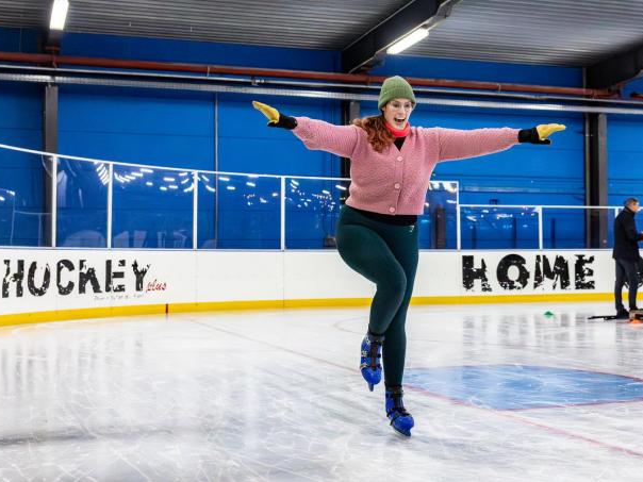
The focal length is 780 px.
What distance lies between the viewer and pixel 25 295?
450 inches

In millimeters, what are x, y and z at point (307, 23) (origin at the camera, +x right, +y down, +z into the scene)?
(-316, -4778, 17185)

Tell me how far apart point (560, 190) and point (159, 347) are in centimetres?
1524

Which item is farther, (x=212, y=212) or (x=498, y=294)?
(x=498, y=294)

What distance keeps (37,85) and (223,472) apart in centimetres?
1553

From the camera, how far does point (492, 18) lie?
17209 millimetres

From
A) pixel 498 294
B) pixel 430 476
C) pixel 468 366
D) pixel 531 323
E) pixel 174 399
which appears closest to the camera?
pixel 430 476

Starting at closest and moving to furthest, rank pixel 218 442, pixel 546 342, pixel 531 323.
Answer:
pixel 218 442, pixel 546 342, pixel 531 323

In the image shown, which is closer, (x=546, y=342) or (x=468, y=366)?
(x=468, y=366)

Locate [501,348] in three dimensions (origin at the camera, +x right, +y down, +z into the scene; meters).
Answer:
(1.81, 1.08, 7.83)

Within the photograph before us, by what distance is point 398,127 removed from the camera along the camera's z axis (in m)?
3.80

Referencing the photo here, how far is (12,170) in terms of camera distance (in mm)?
10585

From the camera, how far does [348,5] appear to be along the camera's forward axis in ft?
52.7

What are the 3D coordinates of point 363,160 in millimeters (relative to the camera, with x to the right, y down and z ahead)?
(203, -391, 3778)

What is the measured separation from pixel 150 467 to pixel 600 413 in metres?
2.49

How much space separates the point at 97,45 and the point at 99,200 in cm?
600

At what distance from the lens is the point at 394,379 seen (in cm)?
387

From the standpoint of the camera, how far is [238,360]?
688 cm

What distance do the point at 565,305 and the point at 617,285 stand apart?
4593 mm

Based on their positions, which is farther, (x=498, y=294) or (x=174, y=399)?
(x=498, y=294)

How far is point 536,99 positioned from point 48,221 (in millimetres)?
13262

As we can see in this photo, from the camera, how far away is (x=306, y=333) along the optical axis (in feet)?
31.3

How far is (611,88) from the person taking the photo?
67.3 feet
